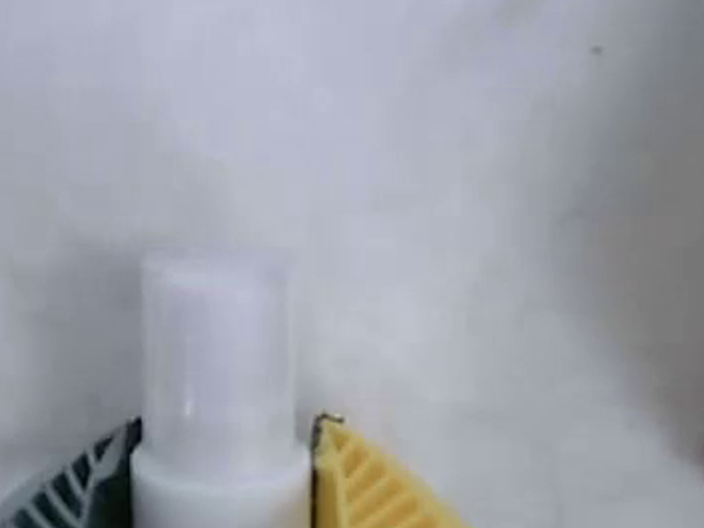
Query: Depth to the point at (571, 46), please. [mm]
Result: 126 mm
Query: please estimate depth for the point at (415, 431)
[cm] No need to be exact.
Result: 13 cm
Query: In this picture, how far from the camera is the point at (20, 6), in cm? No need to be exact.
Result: 11 cm
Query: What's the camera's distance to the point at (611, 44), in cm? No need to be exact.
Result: 13 cm
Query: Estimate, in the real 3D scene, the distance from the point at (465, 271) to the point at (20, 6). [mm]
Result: 69 mm
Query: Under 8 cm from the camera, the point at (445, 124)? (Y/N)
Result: N
